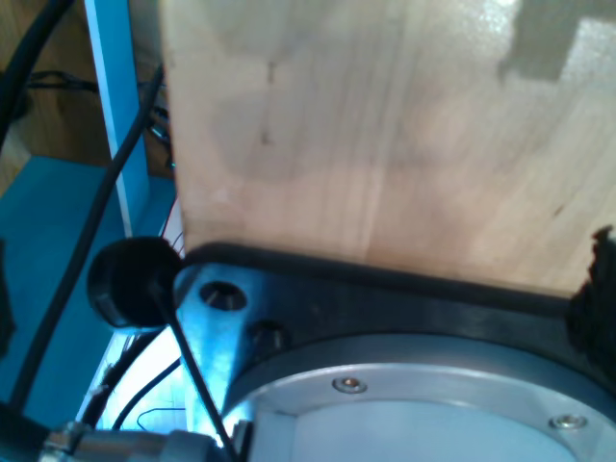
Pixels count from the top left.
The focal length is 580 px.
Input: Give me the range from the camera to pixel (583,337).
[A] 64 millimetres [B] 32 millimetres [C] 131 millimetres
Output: C
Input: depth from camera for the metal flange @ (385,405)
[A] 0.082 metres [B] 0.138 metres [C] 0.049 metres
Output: B
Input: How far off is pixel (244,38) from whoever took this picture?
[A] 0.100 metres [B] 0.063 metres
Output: A
